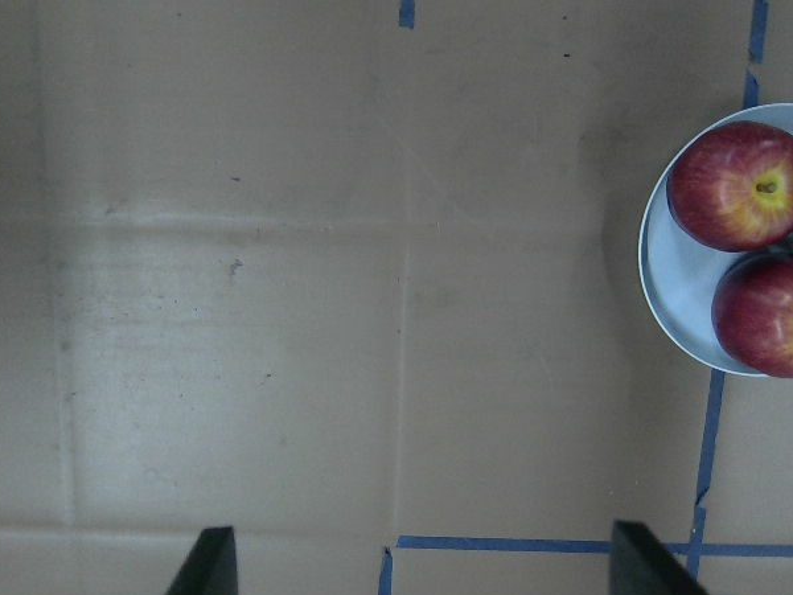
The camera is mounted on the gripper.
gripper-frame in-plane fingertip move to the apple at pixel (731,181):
right: 19.5cm, up: 11.4cm
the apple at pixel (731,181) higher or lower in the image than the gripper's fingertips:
higher
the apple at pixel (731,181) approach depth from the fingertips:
21.0cm
